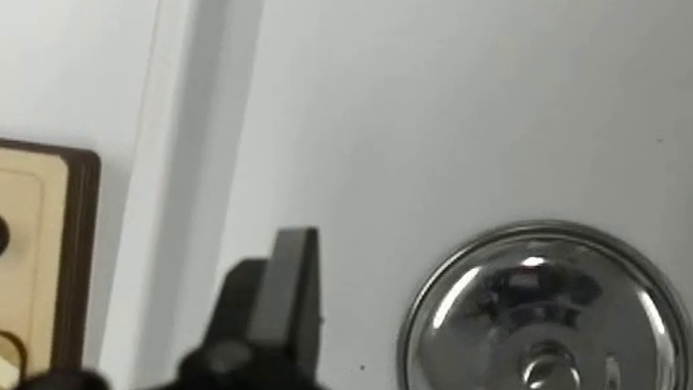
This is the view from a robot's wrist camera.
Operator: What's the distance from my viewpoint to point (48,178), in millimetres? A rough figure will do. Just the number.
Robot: 303
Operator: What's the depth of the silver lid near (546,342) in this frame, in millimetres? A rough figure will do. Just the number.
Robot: 307
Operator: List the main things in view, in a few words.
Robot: Round shiny metal lid, black gripper, cream and brown object, white surface
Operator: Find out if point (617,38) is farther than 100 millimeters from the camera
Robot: Yep
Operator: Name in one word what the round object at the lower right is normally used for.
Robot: Covering
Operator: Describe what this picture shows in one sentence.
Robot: A black gripper is held over a white surface with a round, shiny metal lid on the right and part of a cream-coloured object with a dark brown edge on the left.
